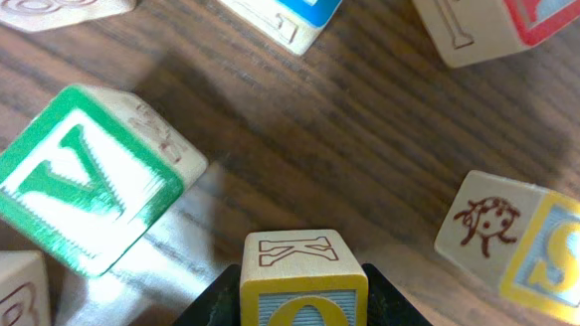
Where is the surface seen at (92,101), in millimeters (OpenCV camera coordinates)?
(-39, -12, 64)

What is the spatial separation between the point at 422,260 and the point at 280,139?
0.064 meters

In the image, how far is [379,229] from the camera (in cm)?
10.6

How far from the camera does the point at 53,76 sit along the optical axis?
9.0 centimetres

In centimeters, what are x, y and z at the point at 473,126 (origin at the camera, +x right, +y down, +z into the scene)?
(6.0, -1.2, 10.4)

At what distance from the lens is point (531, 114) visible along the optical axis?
0.106 metres

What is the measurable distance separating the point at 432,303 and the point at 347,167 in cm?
5.9

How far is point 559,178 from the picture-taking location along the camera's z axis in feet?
0.362

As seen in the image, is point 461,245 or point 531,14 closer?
point 531,14

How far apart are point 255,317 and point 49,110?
61 mm

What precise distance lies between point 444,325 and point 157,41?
0.133 metres

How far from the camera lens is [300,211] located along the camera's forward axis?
102mm

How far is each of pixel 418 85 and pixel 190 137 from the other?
7.2 cm

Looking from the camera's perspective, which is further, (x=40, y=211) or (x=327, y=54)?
(x=327, y=54)

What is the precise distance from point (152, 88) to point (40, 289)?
0.067 meters

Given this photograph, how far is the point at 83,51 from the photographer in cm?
9.0

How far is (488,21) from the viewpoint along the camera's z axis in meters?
0.076

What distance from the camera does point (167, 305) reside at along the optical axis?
102 mm

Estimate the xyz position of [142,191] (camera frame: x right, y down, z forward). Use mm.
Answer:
(-30, 6, 67)

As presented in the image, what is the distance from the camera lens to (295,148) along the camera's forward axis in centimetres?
10.0

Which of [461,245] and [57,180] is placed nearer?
[57,180]
